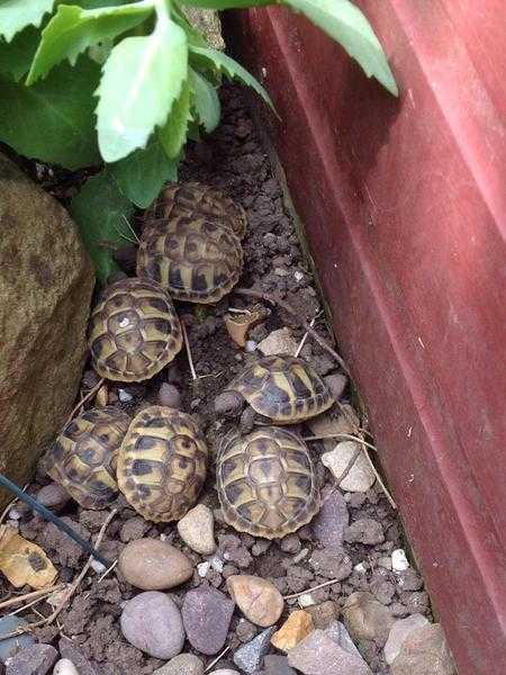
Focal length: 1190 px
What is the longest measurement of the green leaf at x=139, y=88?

Estimated 6 cm.

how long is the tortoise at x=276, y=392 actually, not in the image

I'd say 6 cm.

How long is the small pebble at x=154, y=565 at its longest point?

About 4 cm, I think.

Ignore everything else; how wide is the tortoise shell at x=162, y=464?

Just about 4 cm.

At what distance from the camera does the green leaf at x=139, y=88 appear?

The depth is 46 cm.

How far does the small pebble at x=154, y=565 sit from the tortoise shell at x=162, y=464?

Straight line: 5 cm.

